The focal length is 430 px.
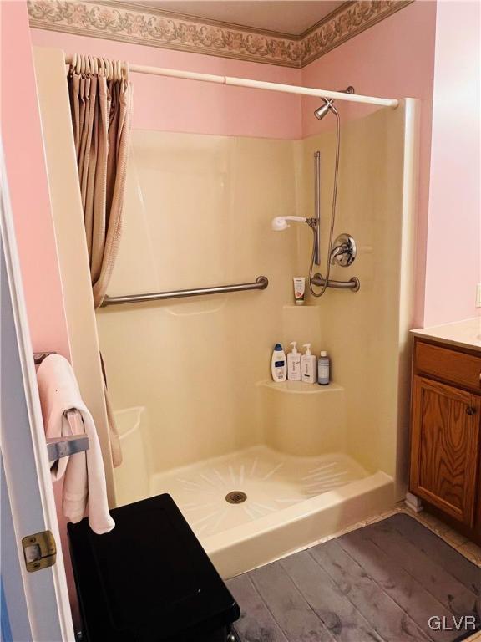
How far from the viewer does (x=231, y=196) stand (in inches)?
89.6

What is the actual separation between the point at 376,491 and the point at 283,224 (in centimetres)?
138

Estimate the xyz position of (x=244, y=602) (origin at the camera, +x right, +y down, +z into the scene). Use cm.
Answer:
(1, 103, 157)

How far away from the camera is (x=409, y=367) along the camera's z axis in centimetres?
196

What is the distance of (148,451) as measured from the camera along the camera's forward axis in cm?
219

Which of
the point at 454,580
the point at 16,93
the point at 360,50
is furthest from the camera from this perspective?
the point at 360,50

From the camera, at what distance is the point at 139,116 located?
204cm

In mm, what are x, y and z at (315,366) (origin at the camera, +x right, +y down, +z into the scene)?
(425, 259, 2441)

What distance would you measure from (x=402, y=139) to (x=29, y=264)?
4.97 feet

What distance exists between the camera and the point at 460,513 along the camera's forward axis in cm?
174

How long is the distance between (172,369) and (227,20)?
178 centimetres

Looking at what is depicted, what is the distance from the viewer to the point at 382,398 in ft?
6.78

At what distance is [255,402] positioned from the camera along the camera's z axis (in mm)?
2525

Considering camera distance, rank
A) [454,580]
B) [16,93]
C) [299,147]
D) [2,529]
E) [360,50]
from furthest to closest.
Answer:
[299,147] > [360,50] > [454,580] > [16,93] > [2,529]

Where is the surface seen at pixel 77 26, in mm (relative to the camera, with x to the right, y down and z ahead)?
(-722, -1302, 1899)

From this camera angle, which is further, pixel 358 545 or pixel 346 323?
pixel 346 323

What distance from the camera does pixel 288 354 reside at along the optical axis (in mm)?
2492

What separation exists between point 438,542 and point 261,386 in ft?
3.73

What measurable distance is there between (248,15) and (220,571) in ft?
8.20

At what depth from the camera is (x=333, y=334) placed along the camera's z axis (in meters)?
2.37

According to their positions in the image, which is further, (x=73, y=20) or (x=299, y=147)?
(x=299, y=147)

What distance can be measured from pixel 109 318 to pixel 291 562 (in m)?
1.34

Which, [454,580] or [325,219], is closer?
[454,580]
